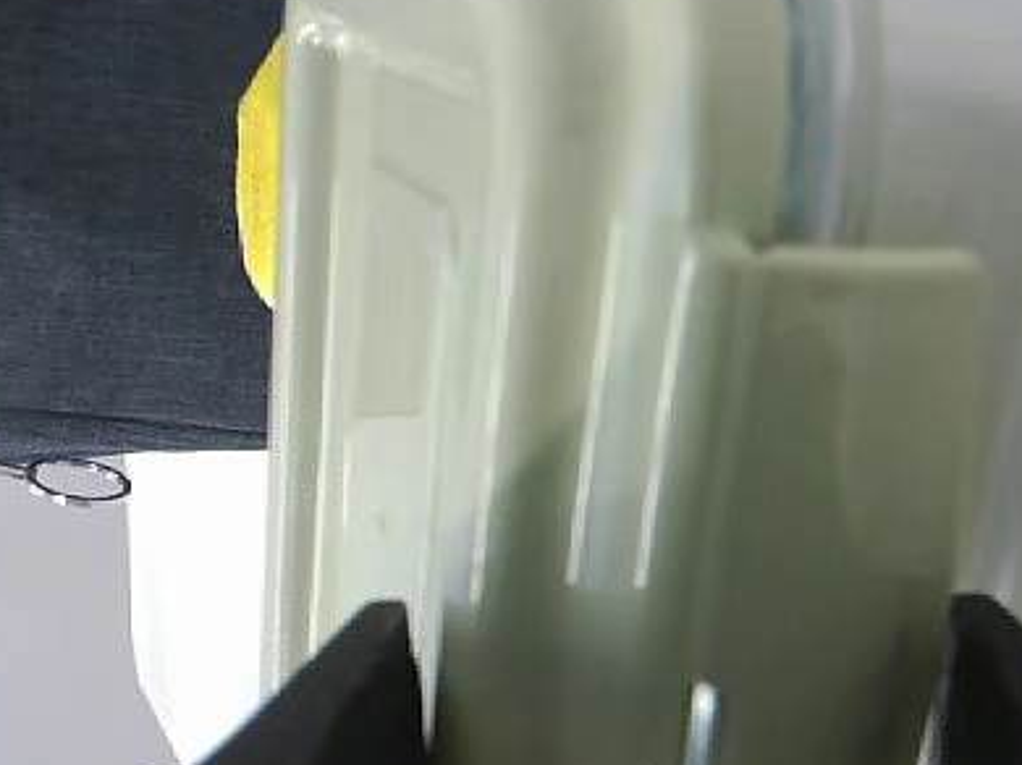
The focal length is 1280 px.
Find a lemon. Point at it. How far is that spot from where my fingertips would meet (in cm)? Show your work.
Where the fingertips would meet: at (671, 686), depth ≈ 12.1 cm
Lemon: at (255, 163), depth ≈ 25.7 cm
Forward = object depth − fingertip depth = 25.7 − 12.1 = 13.6 cm
Right of the fingertips ≈ -8.4 cm
Down from the fingertips ≈ -7.6 cm
Straight-line distance = √(forward² + right² + down²) = √(13.6² + (-8.4)² + (-7.6)²) = 17.7 cm
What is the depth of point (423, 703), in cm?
11.1
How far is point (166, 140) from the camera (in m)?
0.34
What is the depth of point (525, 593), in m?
0.10
